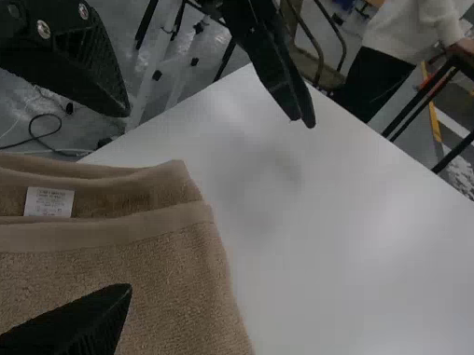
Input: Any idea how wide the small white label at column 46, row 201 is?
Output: 2.0cm
